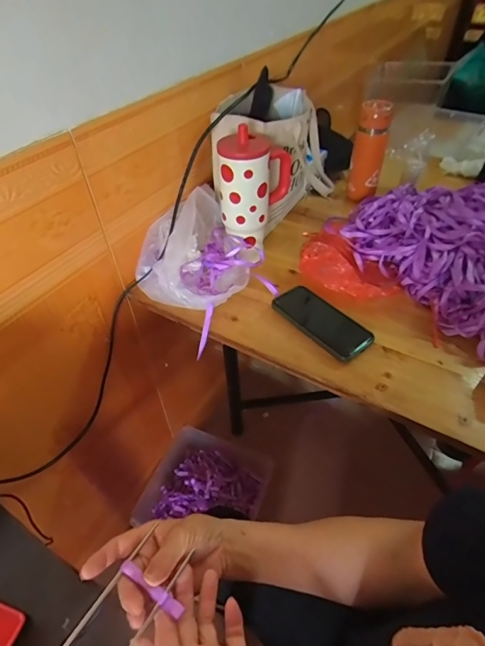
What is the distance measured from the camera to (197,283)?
0.67m

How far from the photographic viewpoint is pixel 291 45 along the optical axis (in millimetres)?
886

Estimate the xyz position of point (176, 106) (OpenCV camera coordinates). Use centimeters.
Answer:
(-14.6, -47.6, 82.7)

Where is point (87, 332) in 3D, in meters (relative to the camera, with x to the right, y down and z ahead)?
(-0.273, 0.017, 0.663)

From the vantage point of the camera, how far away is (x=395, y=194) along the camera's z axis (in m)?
0.75

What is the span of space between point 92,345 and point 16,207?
28.2cm

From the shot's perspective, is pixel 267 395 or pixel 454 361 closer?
pixel 454 361

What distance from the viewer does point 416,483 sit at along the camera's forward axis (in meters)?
1.37

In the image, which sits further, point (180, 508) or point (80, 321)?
point (180, 508)

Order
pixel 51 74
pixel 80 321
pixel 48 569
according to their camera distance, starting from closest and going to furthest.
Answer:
1. pixel 48 569
2. pixel 51 74
3. pixel 80 321

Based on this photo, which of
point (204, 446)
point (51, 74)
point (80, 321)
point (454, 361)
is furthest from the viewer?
point (204, 446)

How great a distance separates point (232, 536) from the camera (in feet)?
1.38

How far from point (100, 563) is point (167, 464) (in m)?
0.80

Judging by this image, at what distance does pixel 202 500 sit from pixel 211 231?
28.89 inches

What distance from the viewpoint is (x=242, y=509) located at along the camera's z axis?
3.359 feet

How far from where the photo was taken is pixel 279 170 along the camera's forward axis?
2.269 ft

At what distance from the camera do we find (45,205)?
0.52 meters

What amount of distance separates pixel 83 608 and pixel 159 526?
0.305ft

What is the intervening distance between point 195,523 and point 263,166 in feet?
1.69

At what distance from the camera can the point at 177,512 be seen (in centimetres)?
104.4

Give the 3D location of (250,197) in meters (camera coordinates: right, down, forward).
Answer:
(0.013, -0.210, 0.628)

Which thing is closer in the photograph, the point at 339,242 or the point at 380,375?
the point at 380,375

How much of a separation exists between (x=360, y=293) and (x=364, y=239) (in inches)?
5.67
